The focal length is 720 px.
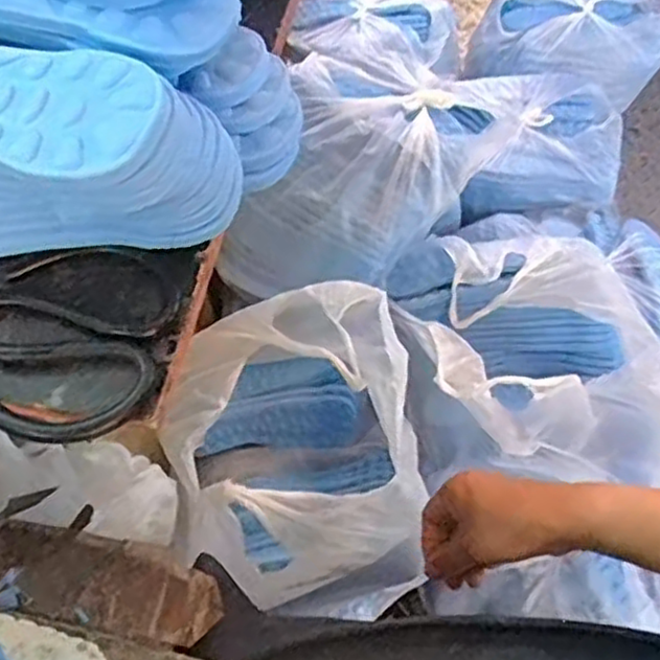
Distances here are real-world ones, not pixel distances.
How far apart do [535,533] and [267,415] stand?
0.52 metres

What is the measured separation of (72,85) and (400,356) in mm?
456

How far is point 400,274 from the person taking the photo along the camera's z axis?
3.004 feet

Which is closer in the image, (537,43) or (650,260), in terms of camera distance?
(650,260)

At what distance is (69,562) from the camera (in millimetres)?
480

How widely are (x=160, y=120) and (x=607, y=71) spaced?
121.7 cm

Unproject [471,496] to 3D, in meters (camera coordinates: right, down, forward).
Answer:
(0.094, 0.111, 0.484)

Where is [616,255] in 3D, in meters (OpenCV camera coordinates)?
(0.445, -0.115, 1.112)

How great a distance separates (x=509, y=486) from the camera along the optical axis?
0.47 m

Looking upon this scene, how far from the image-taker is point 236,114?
0.37 metres

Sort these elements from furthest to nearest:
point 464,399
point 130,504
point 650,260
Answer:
point 650,260
point 464,399
point 130,504

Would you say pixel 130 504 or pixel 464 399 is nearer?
pixel 130 504

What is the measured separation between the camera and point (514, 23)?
1.35 metres

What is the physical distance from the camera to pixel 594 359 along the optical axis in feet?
2.92

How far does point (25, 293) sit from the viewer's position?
35.2cm

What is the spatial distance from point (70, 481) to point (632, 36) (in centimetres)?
126.6

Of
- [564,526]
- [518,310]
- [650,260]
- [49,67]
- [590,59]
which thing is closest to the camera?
[49,67]

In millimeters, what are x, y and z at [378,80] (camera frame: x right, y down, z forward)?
(68, -351, 997)

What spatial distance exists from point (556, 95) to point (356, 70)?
1.423 ft

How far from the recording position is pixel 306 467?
936 millimetres

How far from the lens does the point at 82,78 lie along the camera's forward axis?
0.29 metres

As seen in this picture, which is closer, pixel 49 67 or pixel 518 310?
pixel 49 67

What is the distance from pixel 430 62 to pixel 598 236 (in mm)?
469
